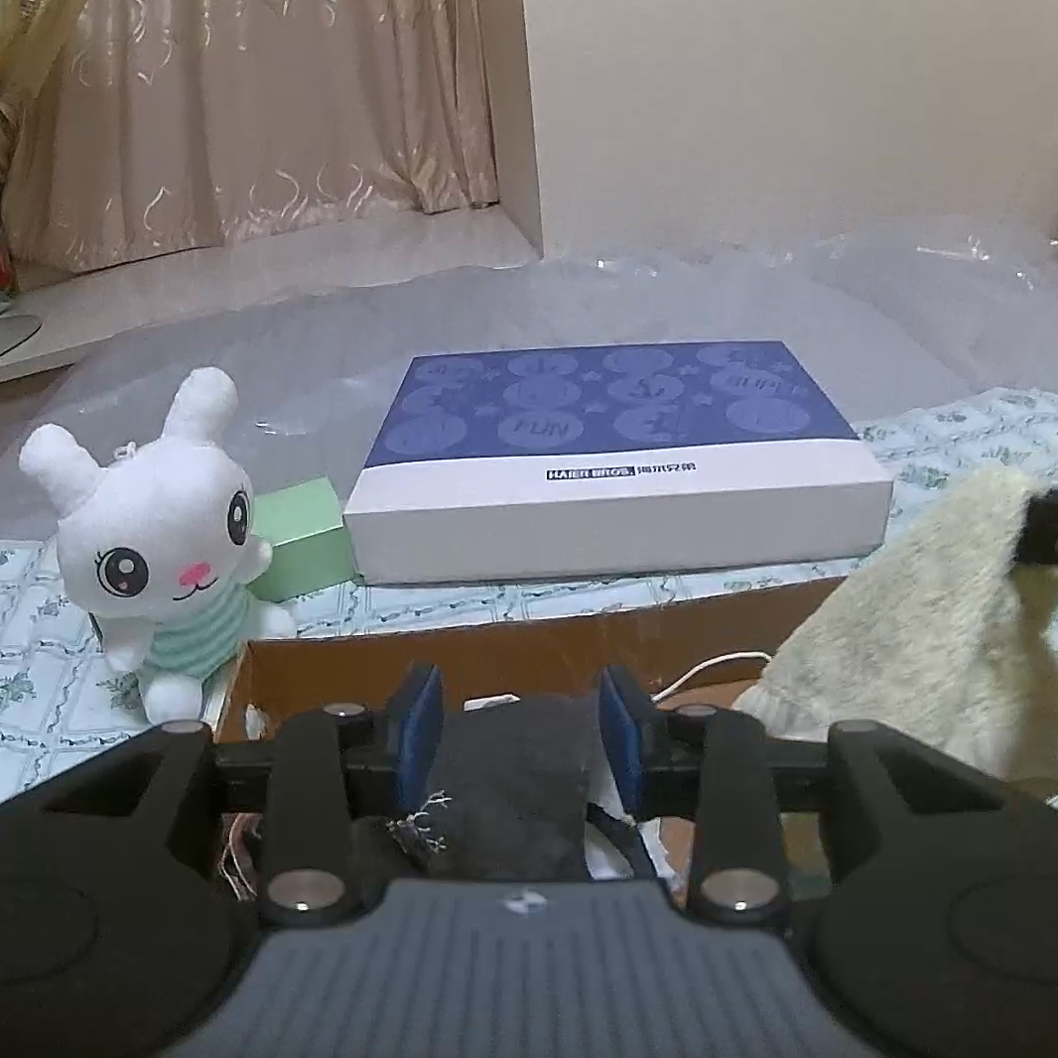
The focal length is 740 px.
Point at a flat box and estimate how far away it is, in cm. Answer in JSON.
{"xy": [614, 464], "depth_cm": 48.0}
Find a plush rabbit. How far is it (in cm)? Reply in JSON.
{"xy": [166, 554], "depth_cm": 34.3}
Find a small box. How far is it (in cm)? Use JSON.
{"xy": [305, 531], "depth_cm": 47.3}
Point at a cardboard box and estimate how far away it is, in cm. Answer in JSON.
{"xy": [503, 663], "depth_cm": 36.5}
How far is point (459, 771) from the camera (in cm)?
22.9
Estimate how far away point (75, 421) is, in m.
0.762
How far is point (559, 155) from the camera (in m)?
1.125
